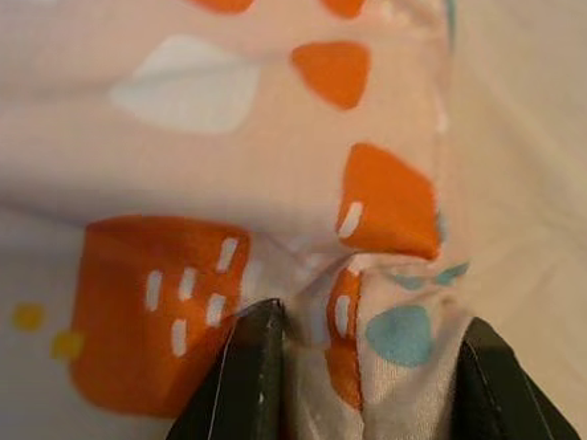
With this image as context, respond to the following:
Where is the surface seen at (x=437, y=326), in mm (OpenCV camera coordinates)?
(24, 18, 88)

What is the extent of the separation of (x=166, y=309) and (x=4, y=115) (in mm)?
40

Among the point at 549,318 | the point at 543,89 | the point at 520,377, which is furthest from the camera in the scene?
the point at 543,89

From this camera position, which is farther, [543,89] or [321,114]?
[543,89]

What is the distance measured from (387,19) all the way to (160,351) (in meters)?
0.088

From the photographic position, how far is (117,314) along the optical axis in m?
0.096

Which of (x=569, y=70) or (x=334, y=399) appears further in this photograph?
(x=569, y=70)

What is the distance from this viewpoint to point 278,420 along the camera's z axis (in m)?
0.085

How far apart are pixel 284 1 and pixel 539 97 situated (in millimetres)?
201

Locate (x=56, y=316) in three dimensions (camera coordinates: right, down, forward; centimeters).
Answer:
(-4.1, 1.7, 9.6)

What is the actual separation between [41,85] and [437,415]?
0.267 feet

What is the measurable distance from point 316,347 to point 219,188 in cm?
3.2

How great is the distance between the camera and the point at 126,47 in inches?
3.80

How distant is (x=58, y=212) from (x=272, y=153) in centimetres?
3.8

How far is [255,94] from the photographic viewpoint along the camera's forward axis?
0.100 meters

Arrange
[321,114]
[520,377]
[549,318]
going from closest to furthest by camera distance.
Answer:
[520,377], [321,114], [549,318]

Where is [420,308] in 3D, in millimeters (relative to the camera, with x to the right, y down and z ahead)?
(21, 15, 90)

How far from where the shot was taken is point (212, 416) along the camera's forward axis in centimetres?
7.5

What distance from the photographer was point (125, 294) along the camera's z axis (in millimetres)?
97

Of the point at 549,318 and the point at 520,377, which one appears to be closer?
the point at 520,377

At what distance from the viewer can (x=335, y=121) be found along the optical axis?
0.103 metres

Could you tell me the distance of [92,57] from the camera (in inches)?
3.71

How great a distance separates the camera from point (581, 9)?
308 millimetres
